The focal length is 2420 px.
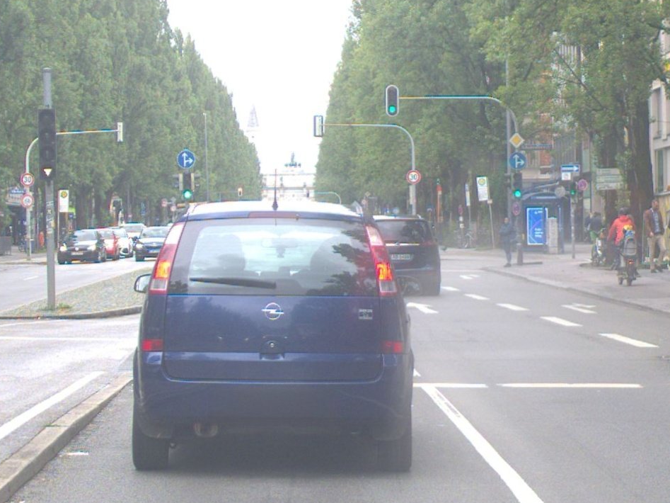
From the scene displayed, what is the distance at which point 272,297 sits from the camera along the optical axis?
45.2 ft

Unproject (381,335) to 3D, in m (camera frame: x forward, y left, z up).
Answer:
(13.72, -0.26, -0.47)

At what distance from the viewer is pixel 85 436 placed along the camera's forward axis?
1595 cm

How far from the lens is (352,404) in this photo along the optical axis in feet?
44.6

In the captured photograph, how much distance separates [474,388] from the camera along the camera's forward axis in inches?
861

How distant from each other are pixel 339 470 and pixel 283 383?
34.3 inches

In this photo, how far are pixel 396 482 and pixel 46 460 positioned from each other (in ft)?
6.79

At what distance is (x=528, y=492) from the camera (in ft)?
44.7

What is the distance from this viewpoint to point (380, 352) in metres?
13.7

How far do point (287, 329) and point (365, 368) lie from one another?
49cm

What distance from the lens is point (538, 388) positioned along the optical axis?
21818mm

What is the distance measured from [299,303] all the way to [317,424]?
0.72 metres

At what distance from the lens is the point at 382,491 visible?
533 inches

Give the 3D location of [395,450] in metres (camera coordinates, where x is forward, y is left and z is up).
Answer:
(14.20, -0.36, -1.15)

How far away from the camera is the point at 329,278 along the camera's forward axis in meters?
14.2

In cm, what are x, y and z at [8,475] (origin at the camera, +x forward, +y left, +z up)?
(1326, 179, -122)

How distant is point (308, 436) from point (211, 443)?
22.3 inches
